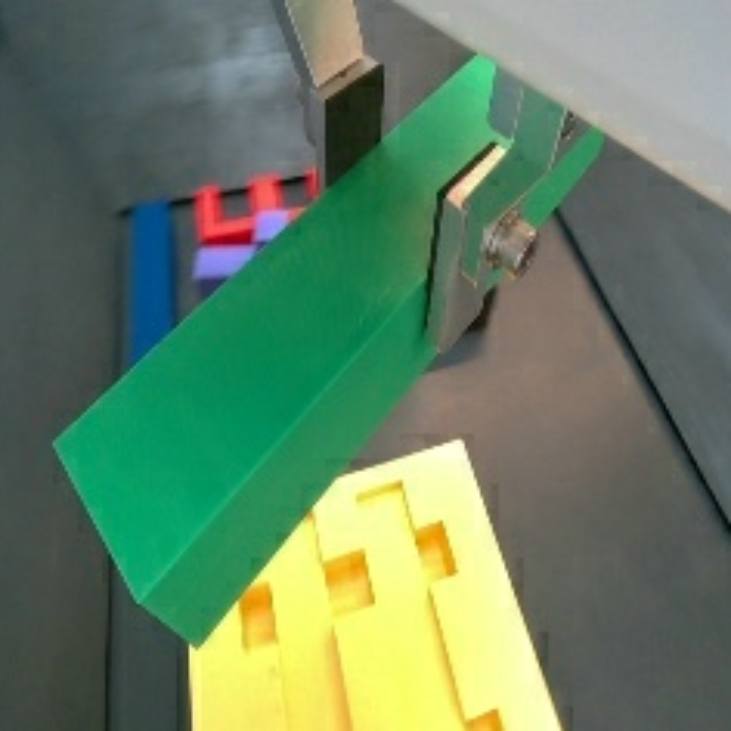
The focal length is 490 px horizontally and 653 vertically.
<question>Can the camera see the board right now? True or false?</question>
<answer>True</answer>
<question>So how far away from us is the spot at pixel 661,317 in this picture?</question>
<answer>515 millimetres</answer>
